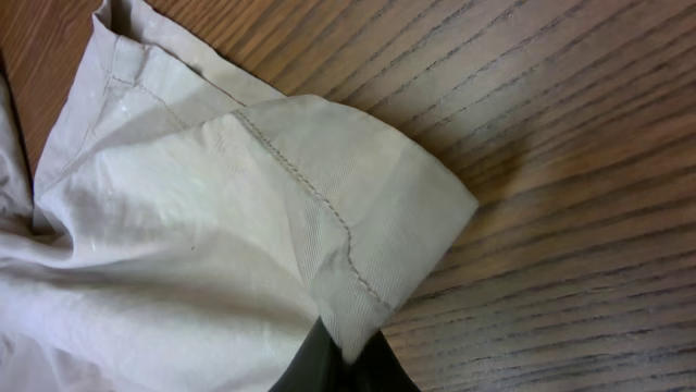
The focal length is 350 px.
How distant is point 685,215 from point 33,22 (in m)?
0.365

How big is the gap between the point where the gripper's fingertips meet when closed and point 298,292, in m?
0.082

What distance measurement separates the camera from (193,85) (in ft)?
0.603

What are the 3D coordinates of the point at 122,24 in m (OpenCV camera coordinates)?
(-0.127, -0.097, 0.199)

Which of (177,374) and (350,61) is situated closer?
(350,61)

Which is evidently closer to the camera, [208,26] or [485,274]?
[485,274]

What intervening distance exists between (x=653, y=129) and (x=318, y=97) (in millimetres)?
121

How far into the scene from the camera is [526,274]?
135mm

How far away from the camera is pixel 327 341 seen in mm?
71

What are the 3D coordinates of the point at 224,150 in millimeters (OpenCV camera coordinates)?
(-58, -21, 171)

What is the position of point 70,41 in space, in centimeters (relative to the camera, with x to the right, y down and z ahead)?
(-17.7, -9.8, 22.5)

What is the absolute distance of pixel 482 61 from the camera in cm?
12.8

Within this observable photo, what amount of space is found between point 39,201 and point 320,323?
0.927ft

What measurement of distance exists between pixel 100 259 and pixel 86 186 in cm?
4.8

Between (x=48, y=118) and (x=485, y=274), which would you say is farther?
(x=48, y=118)

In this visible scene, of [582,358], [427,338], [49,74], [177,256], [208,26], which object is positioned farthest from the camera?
[49,74]

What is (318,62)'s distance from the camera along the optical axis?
0.156m

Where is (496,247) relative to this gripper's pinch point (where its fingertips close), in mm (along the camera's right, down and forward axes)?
(60, -14, 43)

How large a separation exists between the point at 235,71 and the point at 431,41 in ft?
0.311

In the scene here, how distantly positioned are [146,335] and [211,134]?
0.130m

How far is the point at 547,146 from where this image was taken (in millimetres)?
124

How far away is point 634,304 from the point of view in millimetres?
122

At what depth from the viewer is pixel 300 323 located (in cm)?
17.2

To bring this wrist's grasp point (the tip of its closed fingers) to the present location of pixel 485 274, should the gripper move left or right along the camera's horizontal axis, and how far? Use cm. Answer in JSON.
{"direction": "right", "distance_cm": 5.7}

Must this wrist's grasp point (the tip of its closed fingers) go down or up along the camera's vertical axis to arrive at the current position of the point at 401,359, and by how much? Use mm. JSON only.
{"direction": "down", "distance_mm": 42}

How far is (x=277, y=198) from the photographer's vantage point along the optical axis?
0.164 m

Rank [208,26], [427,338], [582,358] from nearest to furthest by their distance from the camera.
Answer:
1. [582,358]
2. [427,338]
3. [208,26]
